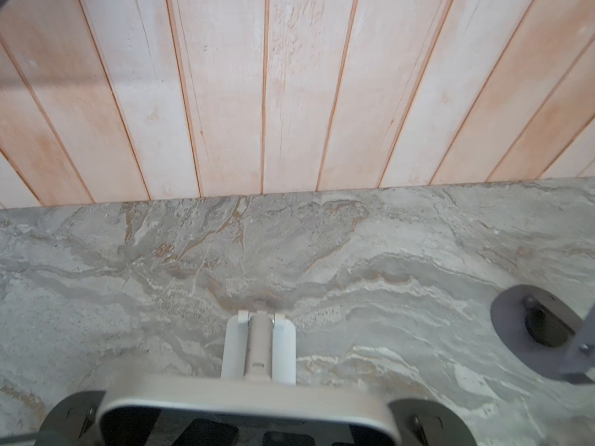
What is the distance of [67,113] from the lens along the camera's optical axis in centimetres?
27.2

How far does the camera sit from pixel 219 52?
0.267 metres

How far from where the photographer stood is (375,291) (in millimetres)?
335

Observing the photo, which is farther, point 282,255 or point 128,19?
point 282,255

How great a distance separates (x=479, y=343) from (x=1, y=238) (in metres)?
0.528

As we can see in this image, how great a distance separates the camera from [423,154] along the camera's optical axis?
39.4 cm

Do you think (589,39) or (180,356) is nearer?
(180,356)

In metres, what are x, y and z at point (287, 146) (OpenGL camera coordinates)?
(-0.014, 0.077, -0.350)

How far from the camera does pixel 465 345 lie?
1.034ft

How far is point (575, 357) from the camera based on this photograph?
27.9 cm

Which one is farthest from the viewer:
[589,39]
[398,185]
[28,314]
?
[398,185]

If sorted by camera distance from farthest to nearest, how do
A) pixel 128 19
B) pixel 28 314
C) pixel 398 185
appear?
1. pixel 398 185
2. pixel 28 314
3. pixel 128 19

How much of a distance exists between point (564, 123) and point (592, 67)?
5.9 centimetres

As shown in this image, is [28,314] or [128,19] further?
[28,314]

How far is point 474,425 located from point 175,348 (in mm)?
265

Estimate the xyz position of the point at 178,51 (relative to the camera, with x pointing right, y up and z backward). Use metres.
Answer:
(-0.103, 0.136, -0.258)

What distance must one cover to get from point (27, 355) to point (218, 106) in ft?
0.960

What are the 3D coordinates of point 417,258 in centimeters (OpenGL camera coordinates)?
(12.7, -3.8, -36.4)

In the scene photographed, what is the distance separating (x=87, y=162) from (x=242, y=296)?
8.76 inches

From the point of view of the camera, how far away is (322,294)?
0.325 meters

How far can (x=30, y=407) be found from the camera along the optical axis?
0.742 feet

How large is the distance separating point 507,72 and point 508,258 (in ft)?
0.575

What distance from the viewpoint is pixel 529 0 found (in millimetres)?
293
